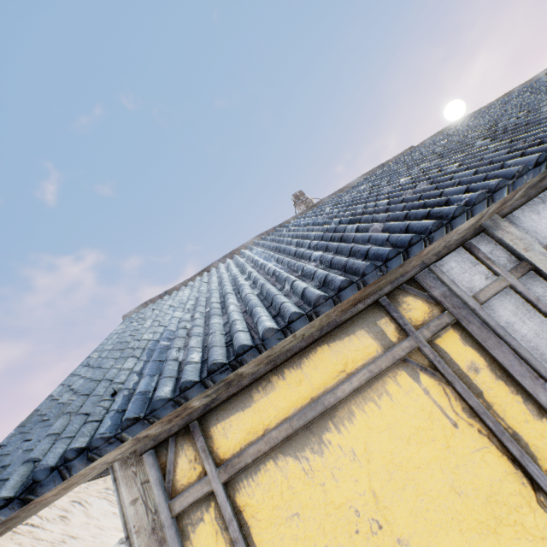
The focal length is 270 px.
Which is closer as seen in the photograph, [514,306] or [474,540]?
[474,540]

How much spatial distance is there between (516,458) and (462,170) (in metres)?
2.37

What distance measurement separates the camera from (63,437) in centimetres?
176

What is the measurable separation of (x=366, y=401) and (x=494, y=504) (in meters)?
0.88

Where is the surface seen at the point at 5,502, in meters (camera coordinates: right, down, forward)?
(-1.43, 1.22, 1.46)

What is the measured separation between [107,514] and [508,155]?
110931 mm

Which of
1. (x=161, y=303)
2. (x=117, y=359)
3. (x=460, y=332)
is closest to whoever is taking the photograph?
(x=460, y=332)

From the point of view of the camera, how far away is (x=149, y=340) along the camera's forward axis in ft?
10.4

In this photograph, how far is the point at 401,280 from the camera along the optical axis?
230cm

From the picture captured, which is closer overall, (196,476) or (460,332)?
(196,476)

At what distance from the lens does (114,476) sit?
201 centimetres

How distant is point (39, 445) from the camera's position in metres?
1.80

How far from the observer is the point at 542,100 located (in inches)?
144

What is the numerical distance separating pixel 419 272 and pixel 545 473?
146 cm

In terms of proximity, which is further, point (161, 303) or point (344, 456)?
point (161, 303)

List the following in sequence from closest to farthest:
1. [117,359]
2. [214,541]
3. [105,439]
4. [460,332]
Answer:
[105,439] < [214,541] < [460,332] < [117,359]

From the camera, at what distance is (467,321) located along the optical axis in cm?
209

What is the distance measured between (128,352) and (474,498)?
3181mm

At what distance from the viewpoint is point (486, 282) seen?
7.32ft

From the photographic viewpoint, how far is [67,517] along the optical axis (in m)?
68.8

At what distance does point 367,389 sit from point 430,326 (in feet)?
2.27

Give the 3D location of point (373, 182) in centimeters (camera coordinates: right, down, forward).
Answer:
(192, -174, 522)

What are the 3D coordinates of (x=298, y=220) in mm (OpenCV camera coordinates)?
(516, -1076, 5598)
